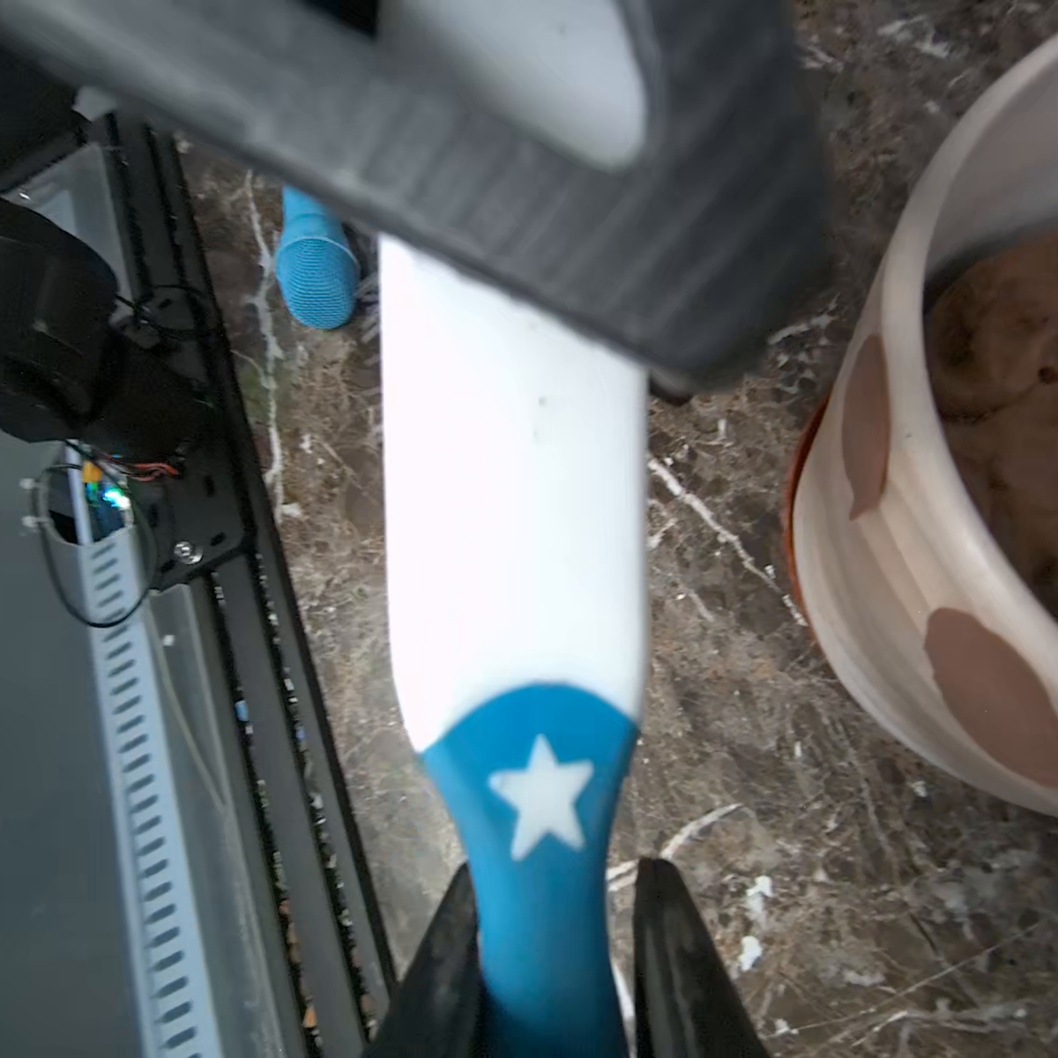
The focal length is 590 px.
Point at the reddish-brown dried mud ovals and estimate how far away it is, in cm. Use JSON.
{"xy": [993, 697], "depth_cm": 13.3}
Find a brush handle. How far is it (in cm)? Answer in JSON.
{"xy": [545, 924], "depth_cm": 6.7}
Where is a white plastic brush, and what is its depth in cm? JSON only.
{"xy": [510, 512], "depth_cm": 6.8}
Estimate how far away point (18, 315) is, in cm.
26.0
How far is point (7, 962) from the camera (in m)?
0.322
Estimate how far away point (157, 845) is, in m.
0.323
